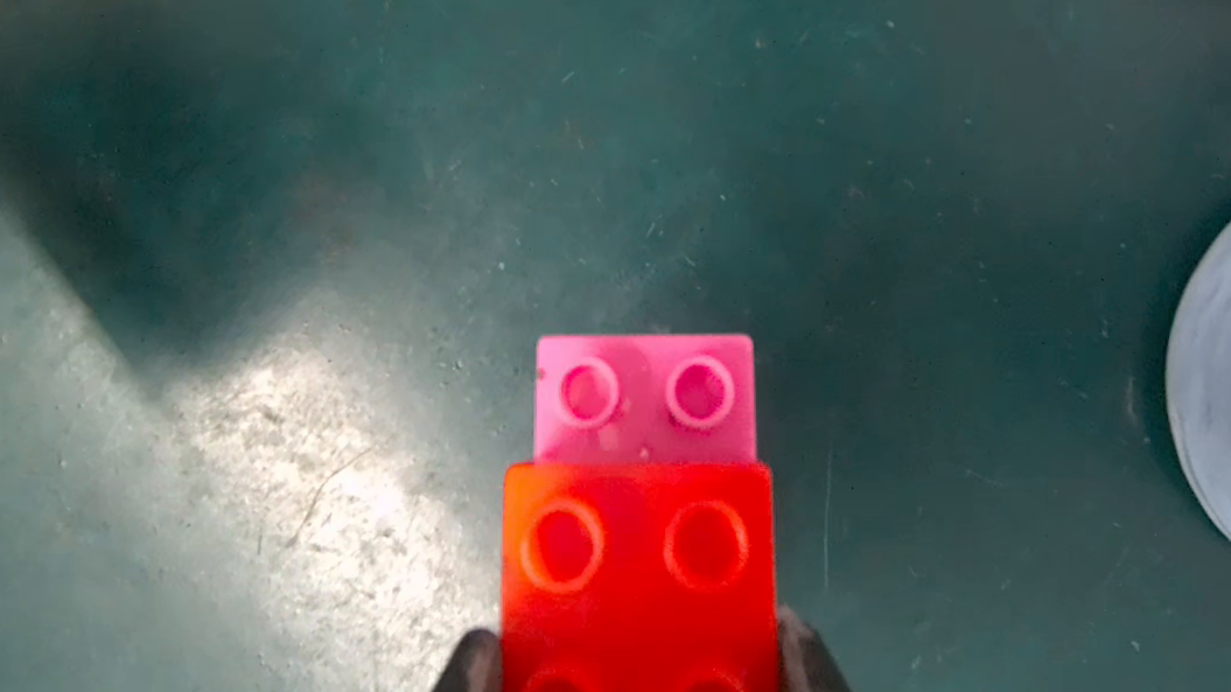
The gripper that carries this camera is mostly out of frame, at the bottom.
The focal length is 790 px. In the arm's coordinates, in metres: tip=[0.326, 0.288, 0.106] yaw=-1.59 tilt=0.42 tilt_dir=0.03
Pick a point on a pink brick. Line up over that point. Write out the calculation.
Pink brick: at (635, 398)
Where the gripper would land: (618, 681)
Gap right in the picture ≈ 0.002 m
Gap up in the picture ≈ 0.033 m
Picture right, in the arm's axes = (cos(yaw), sin(yaw)) = (cos(-1.59), sin(-1.59)) = (-0.019, -1.000)
Picture up, in the arm's axes = (-sin(yaw), cos(yaw)) = (1.000, -0.019)
Move = gap right × picture right + gap up × picture up = 0.002 × (-0.019, -1.000) + 0.033 × (1.000, -0.019) = (0.033, -0.003) m
Goal = tip + move = (0.326, 0.288) + (0.033, -0.003) = (0.359, 0.285) m
Distance to move = √(0.033² + (-0.003)²) = 0.033 m
Lined up before the move (within 0.02 m)? 0.033 ≥ 0.02, so no
